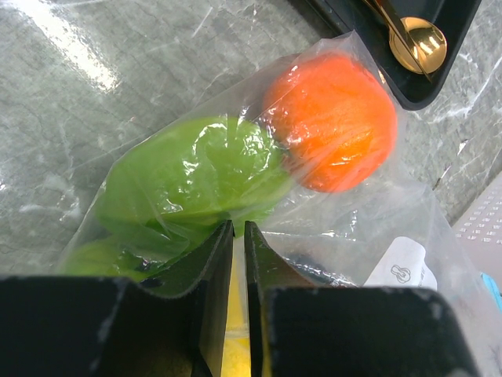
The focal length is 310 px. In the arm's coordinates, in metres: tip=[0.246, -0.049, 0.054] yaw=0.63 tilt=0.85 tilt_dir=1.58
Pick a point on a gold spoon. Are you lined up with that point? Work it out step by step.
Gold spoon: at (419, 35)
Spot straight below the gripper: (234, 225)
Gap right in the image ≈ 0.176 m
Gap up in the image ≈ 0.117 m
Image right, in the arm's axes = (cos(yaw), sin(yaw)) = (cos(0.63), sin(0.63)) = (0.808, 0.589)
Image up, in the arm's axes = (-sin(yaw), cos(yaw)) = (-0.589, 0.808)
Move = gap right × image right + gap up × image up = 0.176 × (0.808, 0.589) + 0.117 × (-0.589, 0.808) = (0.073, 0.198) m
Target = tip + move = (0.246, -0.049) + (0.073, 0.198) = (0.319, 0.149) m
Length of the move = √(0.073² + 0.198²) = 0.211 m
Lined up (within 0.02 m)? 0.211 ≥ 0.02, so no
